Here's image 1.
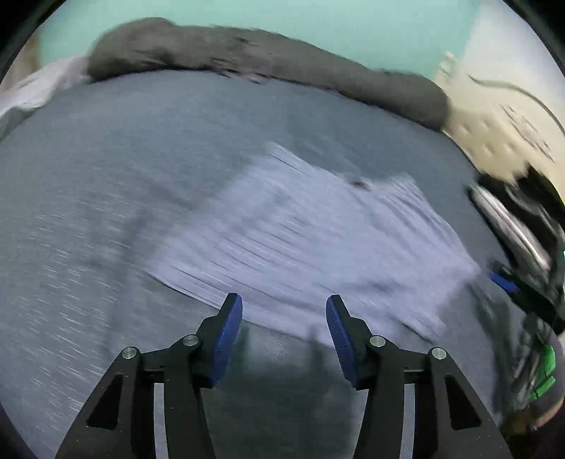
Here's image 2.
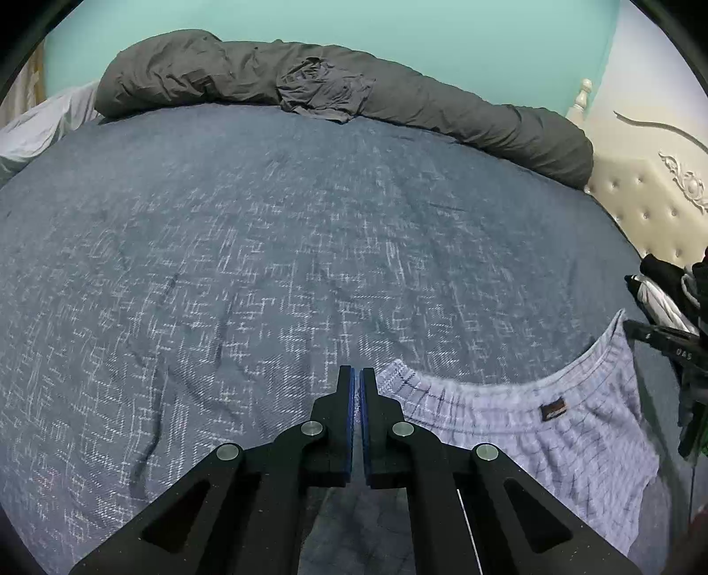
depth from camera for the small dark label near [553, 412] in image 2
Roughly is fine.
I'd estimate 0.16 metres.
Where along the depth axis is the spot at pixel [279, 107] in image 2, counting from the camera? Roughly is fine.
Looks like 0.48 metres.
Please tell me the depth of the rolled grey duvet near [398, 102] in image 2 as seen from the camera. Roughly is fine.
Around 0.54 metres.
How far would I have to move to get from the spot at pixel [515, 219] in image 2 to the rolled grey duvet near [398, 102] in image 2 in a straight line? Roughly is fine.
Estimated: 0.42 metres.
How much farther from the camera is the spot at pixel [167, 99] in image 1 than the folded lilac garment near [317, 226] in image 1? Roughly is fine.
Around 0.11 metres, I think.
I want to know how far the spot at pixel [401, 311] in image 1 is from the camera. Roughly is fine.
Roughly 0.22 metres.
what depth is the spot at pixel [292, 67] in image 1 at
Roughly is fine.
Roughly 0.60 metres from the viewpoint.
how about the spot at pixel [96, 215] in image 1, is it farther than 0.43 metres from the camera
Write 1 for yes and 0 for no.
0
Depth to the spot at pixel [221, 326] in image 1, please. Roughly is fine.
Estimated at 0.09 metres.
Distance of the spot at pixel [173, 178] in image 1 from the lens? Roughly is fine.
About 0.24 metres.
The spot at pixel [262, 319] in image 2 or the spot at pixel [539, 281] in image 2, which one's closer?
That's the spot at pixel [262, 319] in image 2.
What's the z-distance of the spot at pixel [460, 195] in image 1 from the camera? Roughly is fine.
Its depth is about 0.48 metres.
